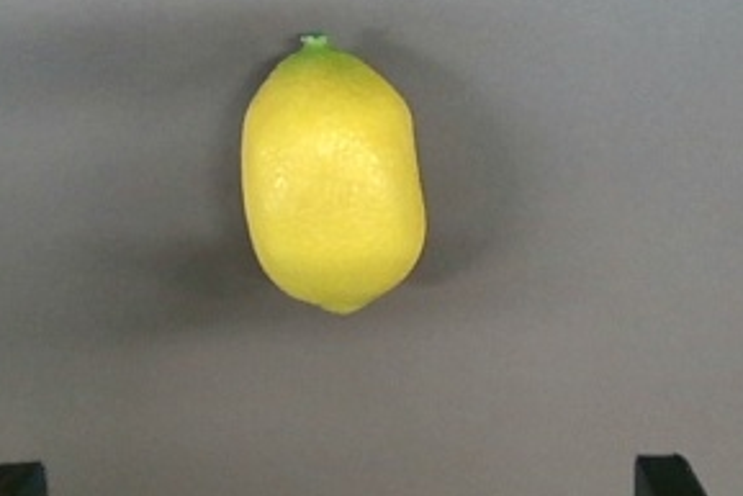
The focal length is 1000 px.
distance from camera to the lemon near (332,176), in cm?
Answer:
Somewhere near 30.7 cm.
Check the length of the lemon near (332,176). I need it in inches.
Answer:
I make the lemon near (332,176) about 3.7 in.
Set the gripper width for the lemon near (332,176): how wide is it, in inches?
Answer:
Maybe 2.2 in.
